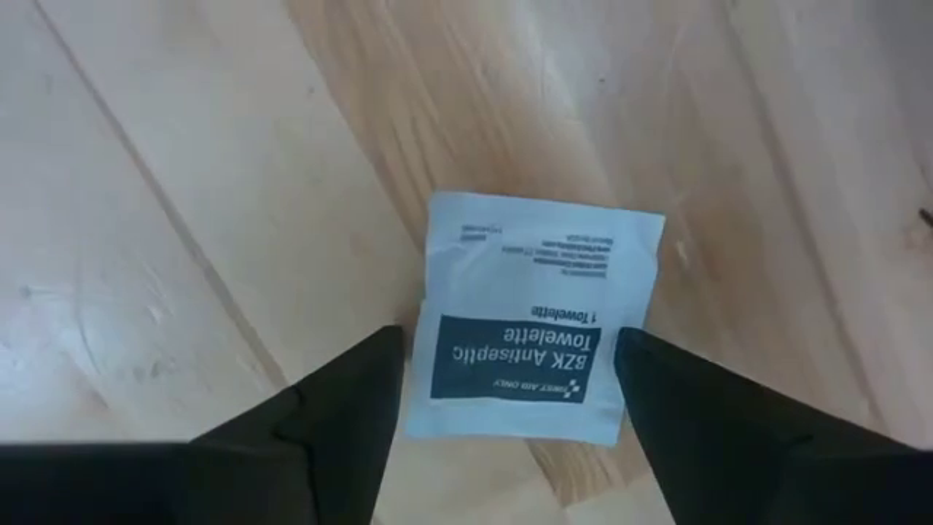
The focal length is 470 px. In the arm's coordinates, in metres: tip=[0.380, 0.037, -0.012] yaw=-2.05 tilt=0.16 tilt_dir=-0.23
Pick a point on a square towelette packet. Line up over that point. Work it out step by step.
Square towelette packet: pixel (535, 317)
Where the gripper would land: (511, 344)
Offset right in the image ~ 0.005 m
Offset up in the image ~ 0.008 m
Image right, in the arm's axes = (cos(yaw), sin(yaw)) = (cos(-2.05), sin(-2.05)) = (-0.461, -0.887)
Image up, in the arm's axes = (-sin(yaw), cos(yaw)) = (0.887, -0.461)
Move = offset right * image right + offset up * image up = 0.005 * (-0.461, -0.887) + 0.008 * (0.887, -0.461) = (0.005, -0.008) m
New position = tip + move = (0.380, 0.037) + (0.005, -0.008) = (0.385, 0.029) m
Length of the move = sqrt(0.005**2 + (-0.008)**2) = 0.009 m
Lined up to begin with (within 0.02 m)? 0.009 < 0.02, so yes
